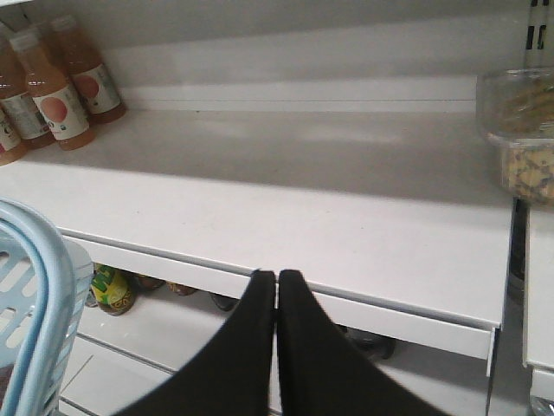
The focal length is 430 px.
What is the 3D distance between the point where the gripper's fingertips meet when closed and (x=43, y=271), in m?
0.169

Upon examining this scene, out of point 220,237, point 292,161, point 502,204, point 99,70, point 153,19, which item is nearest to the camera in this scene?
point 502,204

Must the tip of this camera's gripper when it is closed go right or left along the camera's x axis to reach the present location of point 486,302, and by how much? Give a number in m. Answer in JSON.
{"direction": "right", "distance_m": 0.164}

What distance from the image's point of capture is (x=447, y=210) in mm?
433

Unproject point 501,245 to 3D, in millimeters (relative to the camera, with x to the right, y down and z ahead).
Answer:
(200, 47, 380)

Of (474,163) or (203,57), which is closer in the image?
(474,163)

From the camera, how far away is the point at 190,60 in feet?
2.481

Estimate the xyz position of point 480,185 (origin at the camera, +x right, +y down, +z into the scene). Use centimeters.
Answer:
(21.7, -0.7, 45.4)

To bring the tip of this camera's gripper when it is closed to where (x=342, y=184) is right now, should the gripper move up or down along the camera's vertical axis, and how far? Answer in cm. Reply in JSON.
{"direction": "up", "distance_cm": 4.0}

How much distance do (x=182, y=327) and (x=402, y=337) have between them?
528mm

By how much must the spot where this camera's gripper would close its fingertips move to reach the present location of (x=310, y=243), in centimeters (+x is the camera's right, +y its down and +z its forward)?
(3.5, 2.3, 31.5)

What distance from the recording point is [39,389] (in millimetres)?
203

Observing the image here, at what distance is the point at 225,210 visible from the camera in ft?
1.709

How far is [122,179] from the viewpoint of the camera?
652 millimetres

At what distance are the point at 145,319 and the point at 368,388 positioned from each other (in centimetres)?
83.2

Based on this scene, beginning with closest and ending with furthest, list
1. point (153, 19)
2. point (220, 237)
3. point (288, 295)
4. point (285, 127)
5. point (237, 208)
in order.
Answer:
point (288, 295) < point (220, 237) < point (237, 208) < point (285, 127) < point (153, 19)

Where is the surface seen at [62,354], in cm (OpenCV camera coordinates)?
(-11.1, 8.4, 22.4)

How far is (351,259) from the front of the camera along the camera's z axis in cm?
40.5

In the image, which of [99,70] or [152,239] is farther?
[99,70]

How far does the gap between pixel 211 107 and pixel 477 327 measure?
1.987ft

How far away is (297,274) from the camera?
111 mm

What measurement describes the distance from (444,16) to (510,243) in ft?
0.979

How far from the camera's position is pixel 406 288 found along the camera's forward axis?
1.194 feet

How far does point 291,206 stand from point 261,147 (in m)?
0.166

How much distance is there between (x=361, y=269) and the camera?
39.1 cm

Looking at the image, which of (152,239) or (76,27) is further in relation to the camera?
(76,27)

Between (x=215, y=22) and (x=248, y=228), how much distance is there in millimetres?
376
